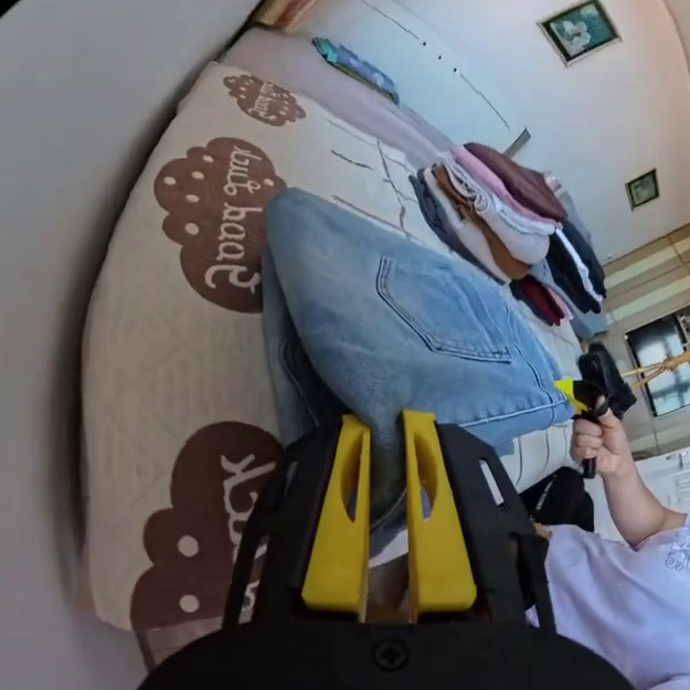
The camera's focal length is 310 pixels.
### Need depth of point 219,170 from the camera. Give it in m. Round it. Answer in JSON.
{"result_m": 0.49}

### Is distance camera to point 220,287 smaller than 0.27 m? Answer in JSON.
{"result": false}

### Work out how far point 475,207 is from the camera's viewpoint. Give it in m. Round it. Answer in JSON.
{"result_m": 0.77}

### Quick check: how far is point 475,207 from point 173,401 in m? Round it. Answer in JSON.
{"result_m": 0.83}

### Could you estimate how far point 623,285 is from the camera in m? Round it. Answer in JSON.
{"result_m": 3.83}

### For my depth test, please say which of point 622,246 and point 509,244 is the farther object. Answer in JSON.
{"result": "point 622,246"}

